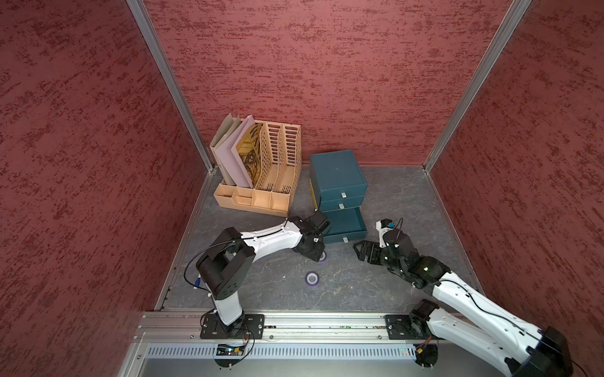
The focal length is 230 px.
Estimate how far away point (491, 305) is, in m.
0.476
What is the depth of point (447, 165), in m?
1.109
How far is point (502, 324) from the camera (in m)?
0.448
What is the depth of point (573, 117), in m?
0.583
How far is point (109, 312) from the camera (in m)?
0.643
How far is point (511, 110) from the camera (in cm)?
76.2
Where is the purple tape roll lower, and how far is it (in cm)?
(312, 278), 85.7 cm
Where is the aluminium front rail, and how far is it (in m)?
(287, 336), 0.748 m
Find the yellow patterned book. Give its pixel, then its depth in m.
(249, 149), 1.006 m
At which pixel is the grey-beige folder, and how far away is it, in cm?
(230, 123), 96.8 cm
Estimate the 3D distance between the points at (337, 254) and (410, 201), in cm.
45.7
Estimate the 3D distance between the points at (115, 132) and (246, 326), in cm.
71.6
